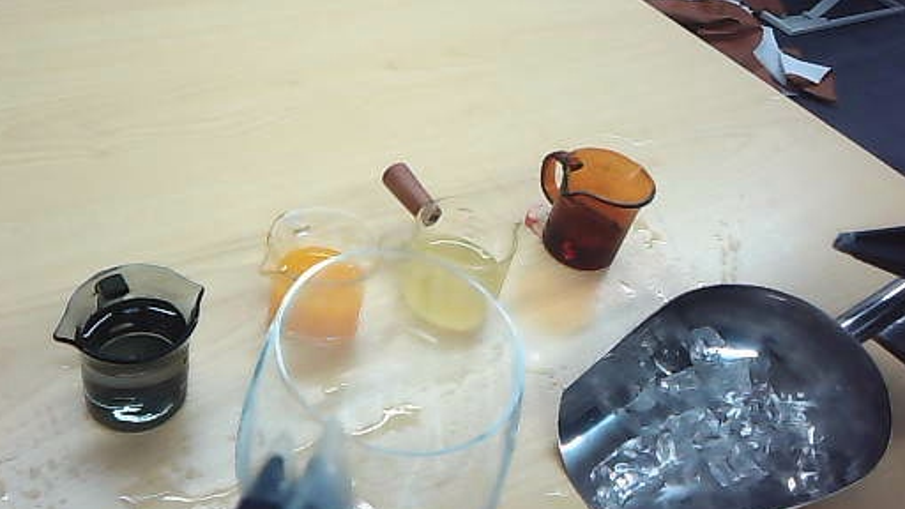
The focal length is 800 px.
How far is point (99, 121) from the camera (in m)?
0.57
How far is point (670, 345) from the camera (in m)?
0.45
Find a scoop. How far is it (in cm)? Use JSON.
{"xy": [812, 361], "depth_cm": 43.2}
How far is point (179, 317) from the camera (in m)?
0.38
